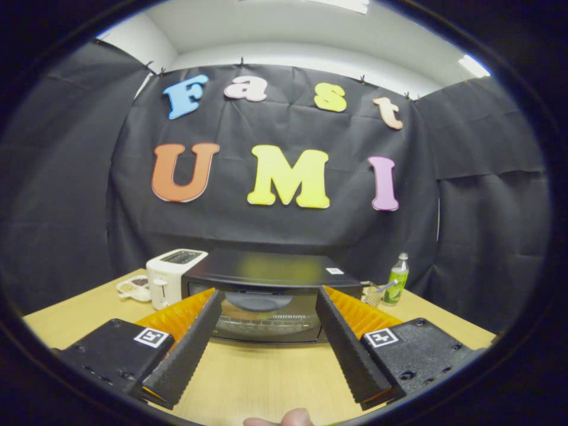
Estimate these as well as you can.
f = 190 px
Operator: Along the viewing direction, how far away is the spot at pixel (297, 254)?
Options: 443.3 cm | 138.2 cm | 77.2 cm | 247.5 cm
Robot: 77.2 cm
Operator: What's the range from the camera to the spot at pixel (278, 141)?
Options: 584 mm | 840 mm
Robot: 840 mm
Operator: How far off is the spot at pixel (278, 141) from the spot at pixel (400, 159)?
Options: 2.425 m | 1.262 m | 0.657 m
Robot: 0.657 m
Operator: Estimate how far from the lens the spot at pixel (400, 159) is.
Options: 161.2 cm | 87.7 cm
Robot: 87.7 cm
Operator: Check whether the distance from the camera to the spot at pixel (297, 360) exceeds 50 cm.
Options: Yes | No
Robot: No
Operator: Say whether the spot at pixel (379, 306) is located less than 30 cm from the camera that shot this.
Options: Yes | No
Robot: No
